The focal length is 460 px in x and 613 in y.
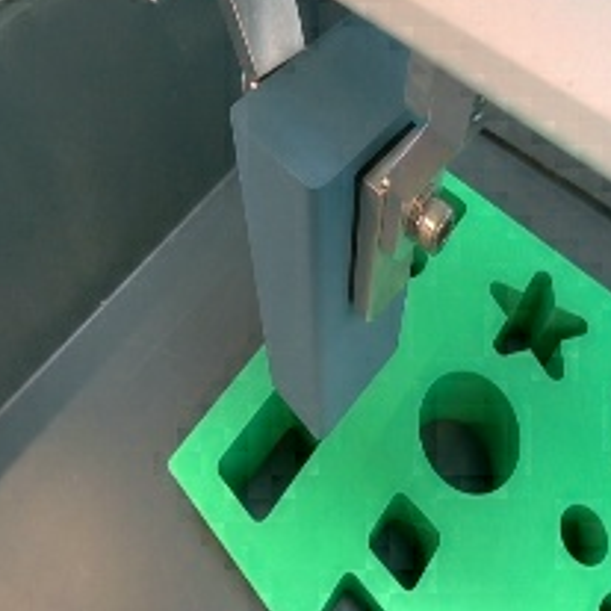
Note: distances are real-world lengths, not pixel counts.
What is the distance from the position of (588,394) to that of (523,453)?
4.7cm

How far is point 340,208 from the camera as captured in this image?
12.5cm

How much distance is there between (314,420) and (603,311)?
0.19 m

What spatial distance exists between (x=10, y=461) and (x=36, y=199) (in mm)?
130

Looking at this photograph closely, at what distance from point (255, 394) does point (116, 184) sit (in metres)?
0.17

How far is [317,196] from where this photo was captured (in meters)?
0.12

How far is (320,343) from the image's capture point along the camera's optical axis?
0.15 m

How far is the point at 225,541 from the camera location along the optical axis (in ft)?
0.73

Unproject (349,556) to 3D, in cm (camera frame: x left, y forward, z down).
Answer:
(-2.1, 21.7, 9.1)

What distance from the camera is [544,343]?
0.29 meters

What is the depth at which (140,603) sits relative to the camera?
258 millimetres

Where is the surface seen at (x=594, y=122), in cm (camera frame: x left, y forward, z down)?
(-4.0, 6.3, -1.9)

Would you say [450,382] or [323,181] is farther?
[450,382]

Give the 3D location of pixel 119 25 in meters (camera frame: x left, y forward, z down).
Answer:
(0.121, 0.306, -0.137)

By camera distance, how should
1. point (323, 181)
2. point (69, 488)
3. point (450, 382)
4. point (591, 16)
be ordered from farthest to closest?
1. point (69, 488)
2. point (450, 382)
3. point (323, 181)
4. point (591, 16)

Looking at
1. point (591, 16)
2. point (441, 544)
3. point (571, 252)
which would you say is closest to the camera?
point (591, 16)

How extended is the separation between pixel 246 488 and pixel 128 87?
0.22 metres

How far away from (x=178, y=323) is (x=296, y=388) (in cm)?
18.1

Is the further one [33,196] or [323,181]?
[33,196]

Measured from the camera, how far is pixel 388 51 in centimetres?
13.1

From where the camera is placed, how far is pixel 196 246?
0.37 m

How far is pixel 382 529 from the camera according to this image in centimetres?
25.1
